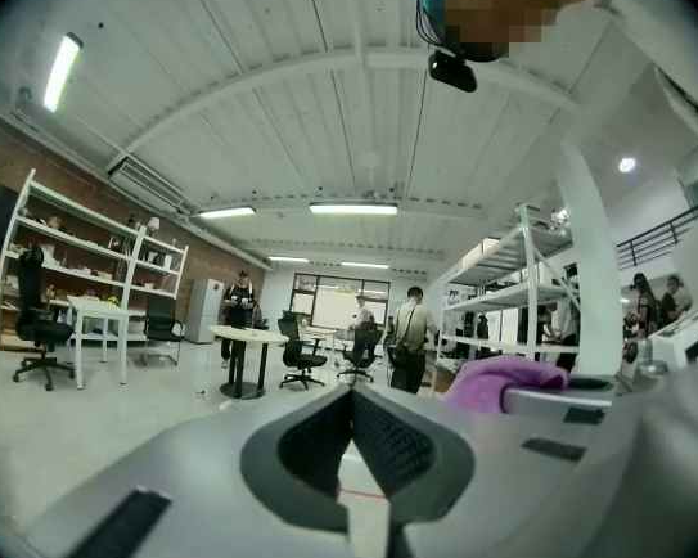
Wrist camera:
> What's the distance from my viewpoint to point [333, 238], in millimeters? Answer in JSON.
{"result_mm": 4396}
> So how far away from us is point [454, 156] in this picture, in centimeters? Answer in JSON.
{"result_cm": 172.8}
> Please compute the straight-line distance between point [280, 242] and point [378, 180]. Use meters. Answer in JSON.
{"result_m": 3.379}
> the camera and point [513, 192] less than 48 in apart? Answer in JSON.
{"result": false}
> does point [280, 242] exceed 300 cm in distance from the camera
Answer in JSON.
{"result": true}
